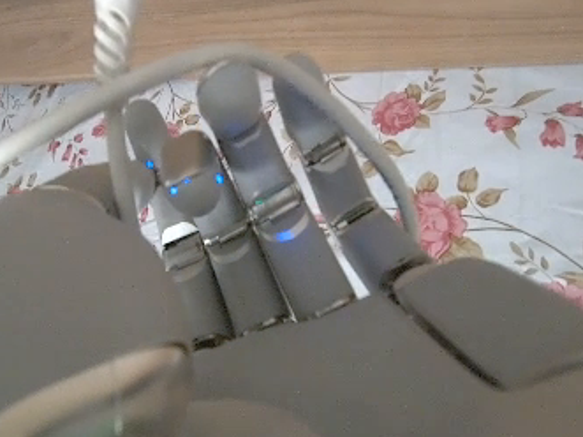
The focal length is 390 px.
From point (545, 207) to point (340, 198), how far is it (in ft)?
0.971

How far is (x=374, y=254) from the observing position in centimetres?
12.2

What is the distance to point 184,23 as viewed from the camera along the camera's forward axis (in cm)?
43.8

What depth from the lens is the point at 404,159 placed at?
41.2 cm

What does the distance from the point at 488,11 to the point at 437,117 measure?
0.088 metres

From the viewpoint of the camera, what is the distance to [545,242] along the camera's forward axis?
1.162ft

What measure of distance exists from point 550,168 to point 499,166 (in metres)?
0.035

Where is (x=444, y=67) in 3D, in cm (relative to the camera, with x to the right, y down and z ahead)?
(15.0, -14.1, 44.2)

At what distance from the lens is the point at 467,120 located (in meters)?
0.414

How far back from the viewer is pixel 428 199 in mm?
390

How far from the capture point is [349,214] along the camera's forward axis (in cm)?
13.3

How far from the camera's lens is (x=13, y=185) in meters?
0.572

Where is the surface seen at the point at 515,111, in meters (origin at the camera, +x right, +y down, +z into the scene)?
(0.197, -0.089, 0.407)

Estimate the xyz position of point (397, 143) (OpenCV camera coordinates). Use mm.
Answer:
(100, -68, 421)

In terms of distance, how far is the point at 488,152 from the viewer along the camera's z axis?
39.5 centimetres

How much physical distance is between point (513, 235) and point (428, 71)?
18.0 cm
